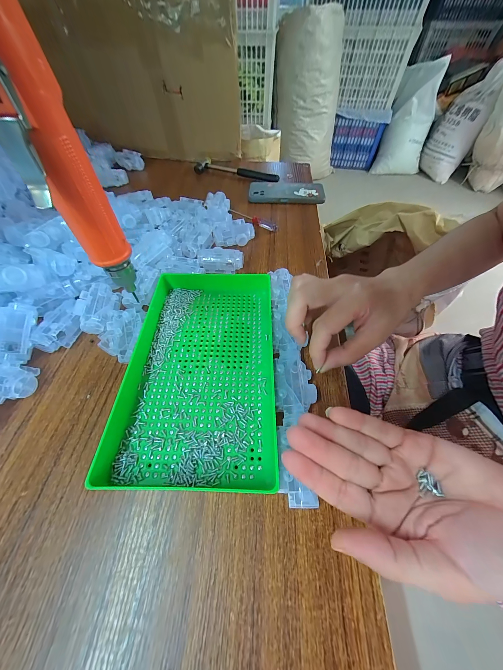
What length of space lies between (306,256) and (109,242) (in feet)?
0.975

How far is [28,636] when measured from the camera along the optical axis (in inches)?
6.20

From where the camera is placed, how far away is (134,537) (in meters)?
0.188

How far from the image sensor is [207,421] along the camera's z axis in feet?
0.752

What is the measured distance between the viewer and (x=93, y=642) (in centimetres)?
15.7

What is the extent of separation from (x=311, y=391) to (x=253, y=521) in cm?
12.4

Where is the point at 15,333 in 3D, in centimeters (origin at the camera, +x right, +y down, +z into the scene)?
(-26.7, -0.2, 26.3)

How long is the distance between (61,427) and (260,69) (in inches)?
73.06

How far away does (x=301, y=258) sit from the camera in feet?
1.274

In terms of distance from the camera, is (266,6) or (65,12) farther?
(266,6)

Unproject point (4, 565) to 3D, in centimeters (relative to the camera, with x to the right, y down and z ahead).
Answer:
(-18.9, 17.7, 17.8)

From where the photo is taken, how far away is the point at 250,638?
0.158m

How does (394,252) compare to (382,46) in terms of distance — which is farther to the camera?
(382,46)

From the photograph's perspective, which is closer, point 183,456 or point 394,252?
point 183,456

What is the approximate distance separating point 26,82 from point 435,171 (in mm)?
2556

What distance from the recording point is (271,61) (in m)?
1.255

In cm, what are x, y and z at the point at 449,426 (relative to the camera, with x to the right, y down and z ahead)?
(24.2, 11.2, 28.3)

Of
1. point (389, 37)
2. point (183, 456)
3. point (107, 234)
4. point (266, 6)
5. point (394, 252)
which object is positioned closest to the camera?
point (107, 234)

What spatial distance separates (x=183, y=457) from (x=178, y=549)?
0.065 metres

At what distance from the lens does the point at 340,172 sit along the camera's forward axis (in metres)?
1.961

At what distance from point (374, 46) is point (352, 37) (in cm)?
14.7

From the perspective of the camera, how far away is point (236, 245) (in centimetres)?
40.5

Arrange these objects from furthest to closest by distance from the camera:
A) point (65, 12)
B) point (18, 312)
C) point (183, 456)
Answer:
1. point (65, 12)
2. point (18, 312)
3. point (183, 456)
